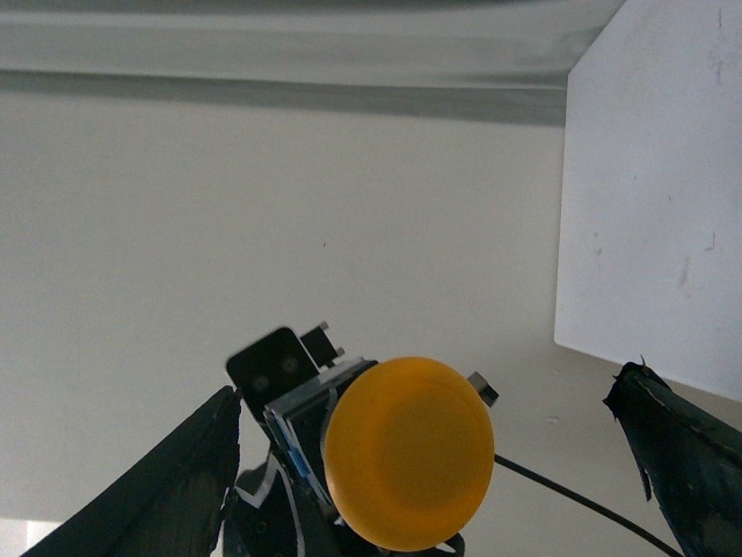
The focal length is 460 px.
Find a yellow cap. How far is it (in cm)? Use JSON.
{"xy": [410, 440], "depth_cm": 9.0}
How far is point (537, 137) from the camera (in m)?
0.824
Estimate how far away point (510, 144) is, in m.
0.826
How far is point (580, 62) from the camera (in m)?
0.751
